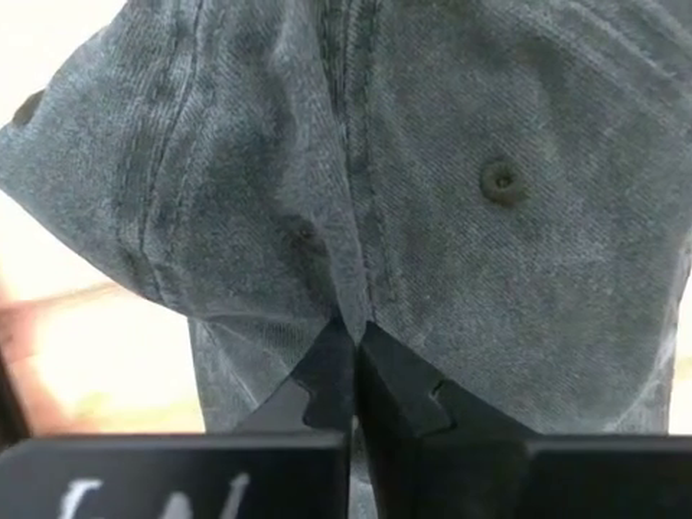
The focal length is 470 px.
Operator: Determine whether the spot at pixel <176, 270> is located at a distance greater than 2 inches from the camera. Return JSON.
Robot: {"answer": true}
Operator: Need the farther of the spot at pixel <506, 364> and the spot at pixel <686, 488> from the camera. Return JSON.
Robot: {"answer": "spot at pixel <506, 364>"}
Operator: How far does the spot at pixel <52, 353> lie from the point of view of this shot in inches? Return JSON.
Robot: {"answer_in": 6.4}
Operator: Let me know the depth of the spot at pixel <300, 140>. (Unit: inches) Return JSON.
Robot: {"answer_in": 3.8}
